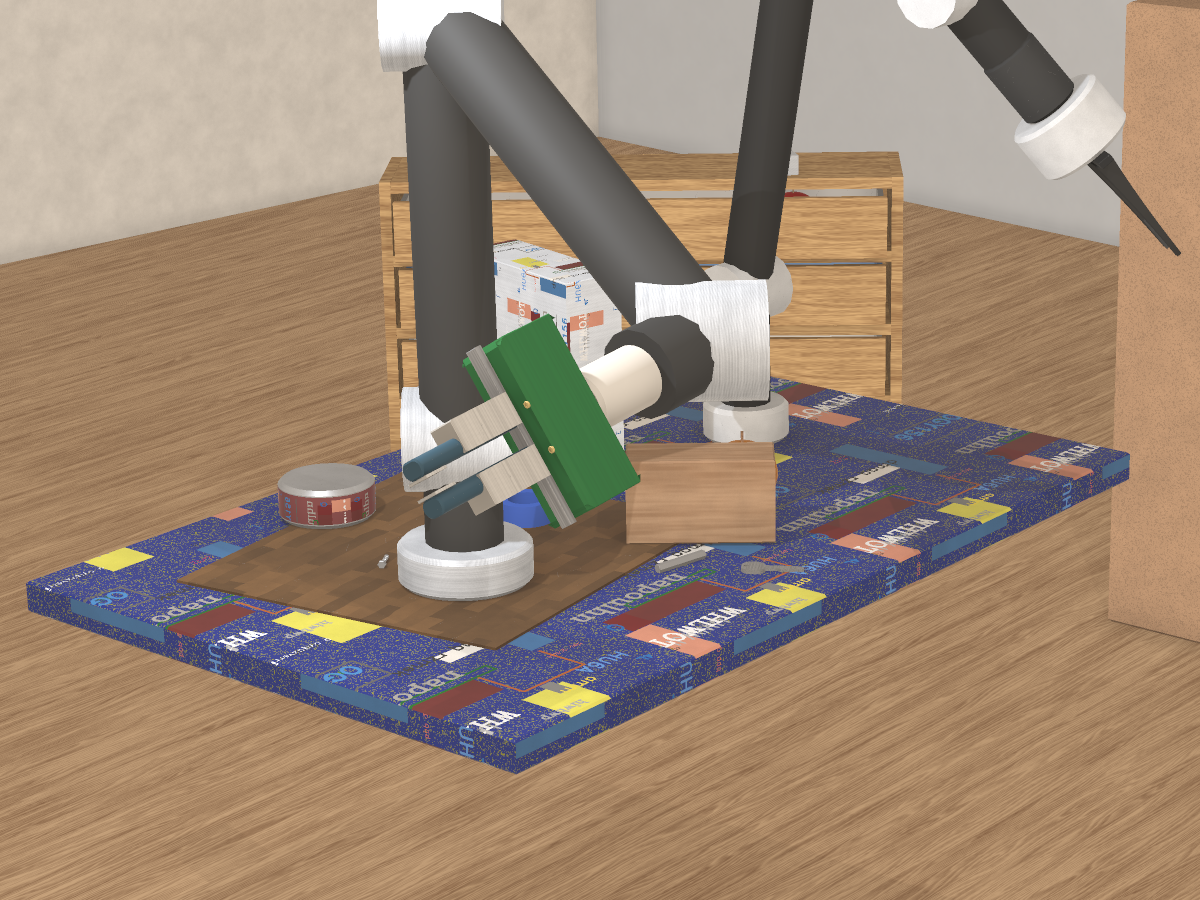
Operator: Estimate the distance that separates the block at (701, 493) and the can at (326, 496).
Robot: ~0.33 m
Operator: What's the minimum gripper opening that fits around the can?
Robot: The can: about 0.08 m.
